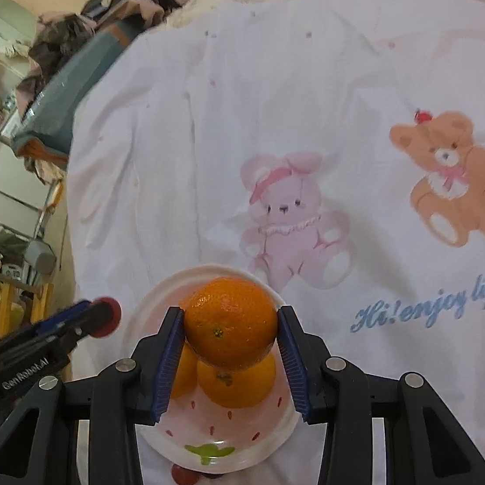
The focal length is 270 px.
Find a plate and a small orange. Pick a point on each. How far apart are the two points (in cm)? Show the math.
Plate: pixel (201, 435), depth ≈ 21.2 cm
Small orange: pixel (230, 320), depth ≈ 10.1 cm
Difference across the image ≈ 15.6 cm
Depth difference = 21.2 - 10.1 = 11.1 cm
Straight-line distance = √(difference across the image² + depth difference²) = √(15.6² + 11.1²) = 19.1 cm
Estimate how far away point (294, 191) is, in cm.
24.9
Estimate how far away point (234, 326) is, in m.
0.10
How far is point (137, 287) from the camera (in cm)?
30.2
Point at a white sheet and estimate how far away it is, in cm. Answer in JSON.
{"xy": [320, 75], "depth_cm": 27.4}
